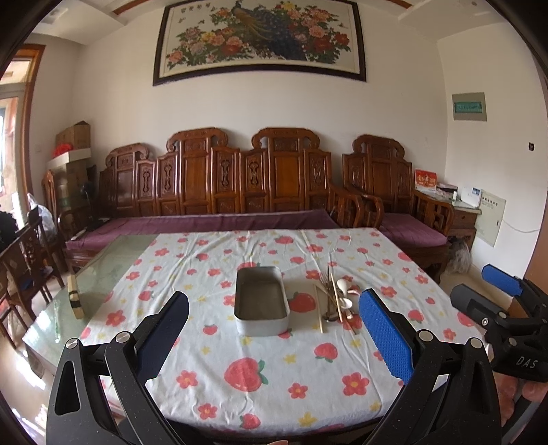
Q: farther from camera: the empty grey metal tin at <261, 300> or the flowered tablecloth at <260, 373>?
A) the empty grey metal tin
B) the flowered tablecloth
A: A) the empty grey metal tin
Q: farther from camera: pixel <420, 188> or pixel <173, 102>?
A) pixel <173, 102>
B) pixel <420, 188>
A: B) pixel <420, 188>
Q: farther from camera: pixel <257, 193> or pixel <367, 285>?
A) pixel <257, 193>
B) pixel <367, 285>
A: A) pixel <257, 193>
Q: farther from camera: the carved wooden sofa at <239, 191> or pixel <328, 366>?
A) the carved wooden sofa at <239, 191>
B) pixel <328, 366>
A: A) the carved wooden sofa at <239, 191>
